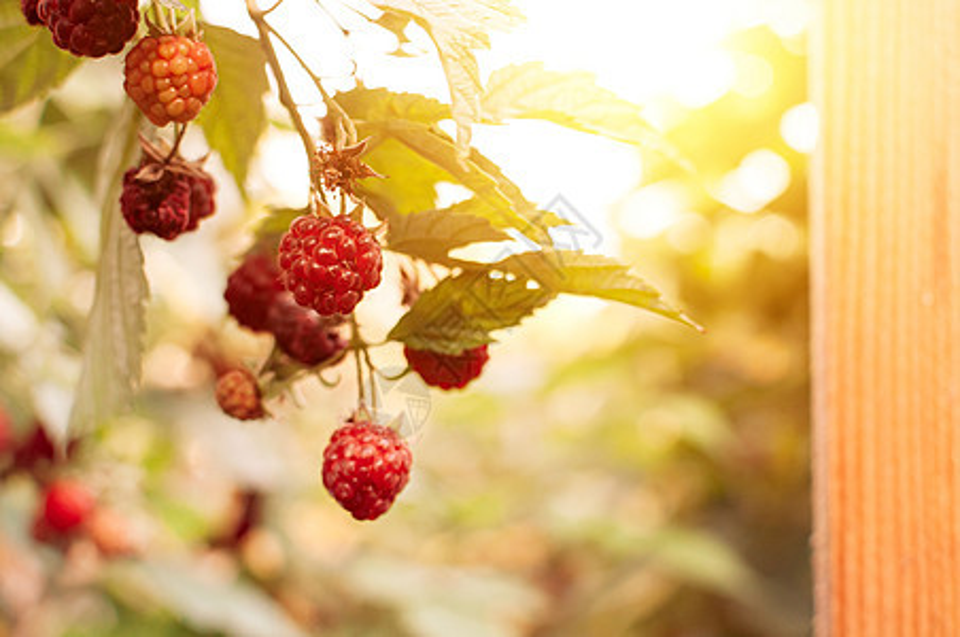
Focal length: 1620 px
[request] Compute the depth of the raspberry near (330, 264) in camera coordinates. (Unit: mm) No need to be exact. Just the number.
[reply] 271
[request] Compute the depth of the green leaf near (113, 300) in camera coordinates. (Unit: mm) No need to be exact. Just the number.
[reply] 345
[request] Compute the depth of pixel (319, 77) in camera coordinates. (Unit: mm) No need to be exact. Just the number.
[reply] 293
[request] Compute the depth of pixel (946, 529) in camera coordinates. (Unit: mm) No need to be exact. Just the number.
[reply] 412
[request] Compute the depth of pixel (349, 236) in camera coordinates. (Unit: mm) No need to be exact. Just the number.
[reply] 277
